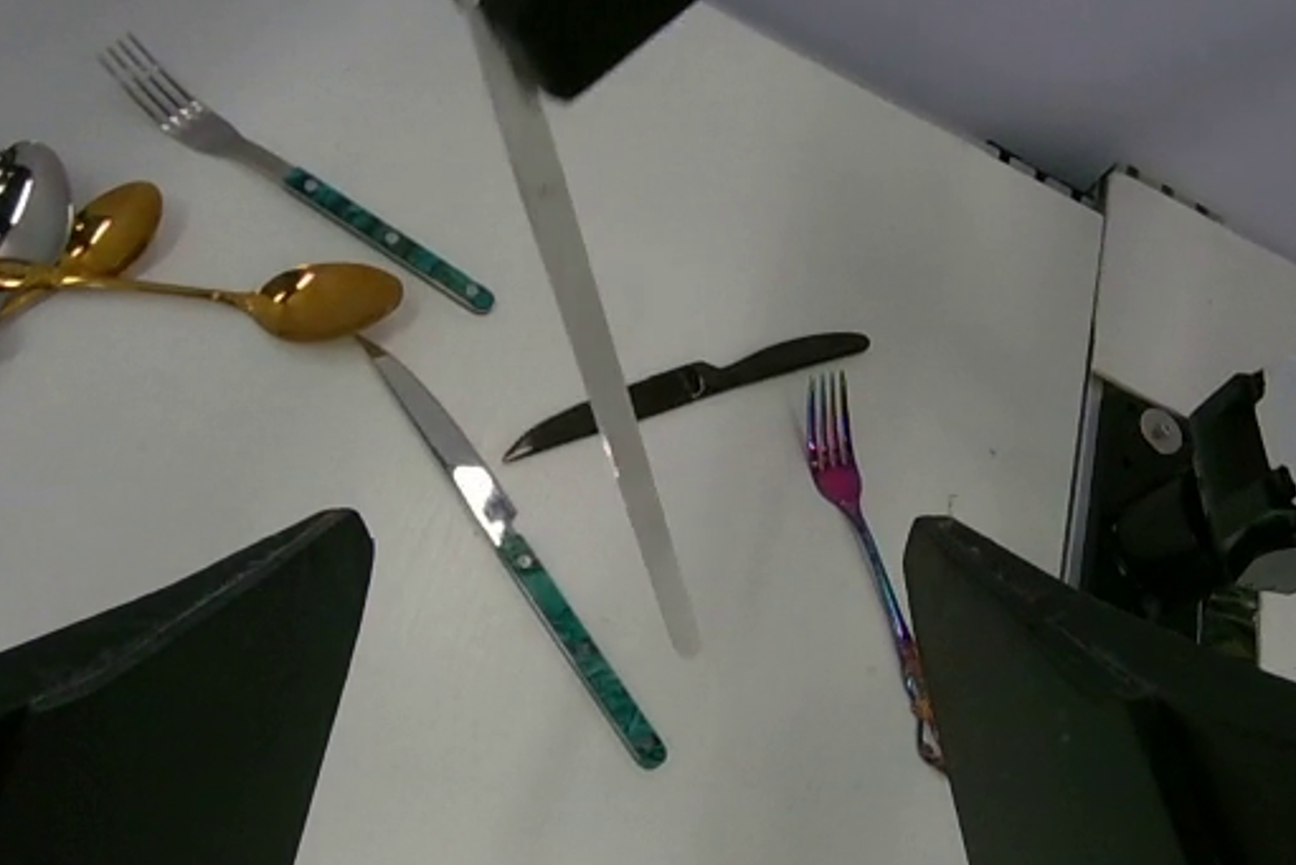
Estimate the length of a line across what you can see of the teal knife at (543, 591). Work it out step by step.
Real size ≈ 21.6 cm
Edge pixels: (392, 356), (656, 765)
Apparent size = √((656 - 392)² + (765 - 356)²) = 487 px
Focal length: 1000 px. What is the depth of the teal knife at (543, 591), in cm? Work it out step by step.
Depth = focal length · real size / apparent size = 1000 · 21.6 / 487 = 44.4 cm
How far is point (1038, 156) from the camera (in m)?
0.703
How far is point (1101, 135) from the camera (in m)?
0.676
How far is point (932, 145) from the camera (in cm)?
64.4
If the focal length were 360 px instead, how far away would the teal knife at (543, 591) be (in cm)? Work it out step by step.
Depth = focal length · real size / apparent size = 360 · 21.6 / 487 = 16.0 cm
